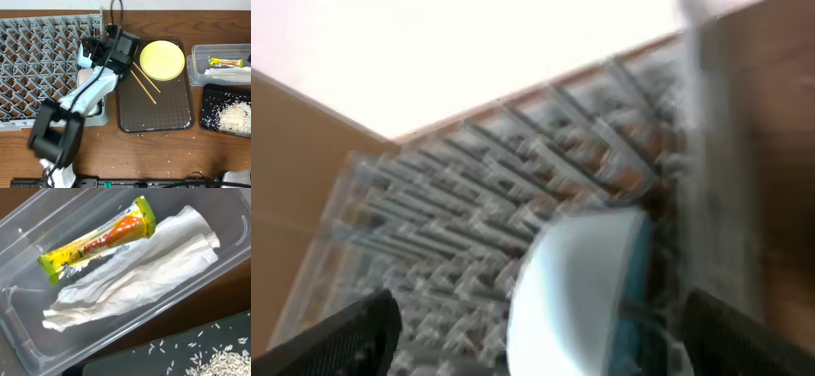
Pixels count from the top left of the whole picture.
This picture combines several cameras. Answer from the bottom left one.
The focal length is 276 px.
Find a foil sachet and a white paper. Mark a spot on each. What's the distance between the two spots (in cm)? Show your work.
Foil sachet: at (99, 245), depth: about 29.2 cm
White paper: at (133, 279), depth: about 28.4 cm
Difference across the image: about 5.1 cm
Depth difference = 29.2 - 28.4 = 0.8 cm
Distance = sqrt(difference across the image^2 + depth difference^2) = sqrt(5.1^2 + 0.8^2) = 5.2 cm
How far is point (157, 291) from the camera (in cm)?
28.0
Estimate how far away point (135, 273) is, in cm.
28.4
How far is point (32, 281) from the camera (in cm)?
33.3
